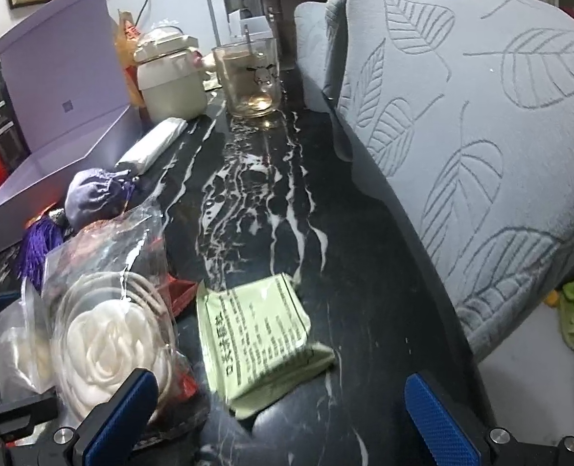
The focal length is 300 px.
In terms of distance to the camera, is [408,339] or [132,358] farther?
[408,339]

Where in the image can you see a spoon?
[248,36]

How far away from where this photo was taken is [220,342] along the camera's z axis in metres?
0.128

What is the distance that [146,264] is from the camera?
144 millimetres

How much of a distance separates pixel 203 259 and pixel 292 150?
16.3cm

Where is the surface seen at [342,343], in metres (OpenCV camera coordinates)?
(0.028, 0.054, 0.138)

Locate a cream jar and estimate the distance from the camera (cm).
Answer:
(171,80), 37.6 cm

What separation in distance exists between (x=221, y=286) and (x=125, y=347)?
0.074 metres

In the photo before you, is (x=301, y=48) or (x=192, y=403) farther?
(x=301, y=48)

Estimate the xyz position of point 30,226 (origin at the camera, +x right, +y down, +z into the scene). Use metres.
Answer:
(-0.259, -0.020, 0.224)

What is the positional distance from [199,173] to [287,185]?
0.099 metres

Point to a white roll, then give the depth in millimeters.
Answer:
(151, 144), 338 millimeters

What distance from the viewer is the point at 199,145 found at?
34.9 cm

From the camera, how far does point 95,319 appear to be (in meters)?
0.120

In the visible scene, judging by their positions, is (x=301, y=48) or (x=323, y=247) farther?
(x=301, y=48)

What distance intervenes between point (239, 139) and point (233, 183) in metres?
0.104

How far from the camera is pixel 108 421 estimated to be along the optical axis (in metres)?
0.064

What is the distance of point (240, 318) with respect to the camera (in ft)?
0.450

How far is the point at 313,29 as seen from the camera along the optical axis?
2.272 ft

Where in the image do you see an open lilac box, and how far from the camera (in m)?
[58,105], 0.370 m

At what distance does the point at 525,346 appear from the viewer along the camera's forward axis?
0.764 m

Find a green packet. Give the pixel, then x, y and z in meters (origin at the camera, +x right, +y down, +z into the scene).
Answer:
(261, 340), at (-0.011, 0.047, 0.127)
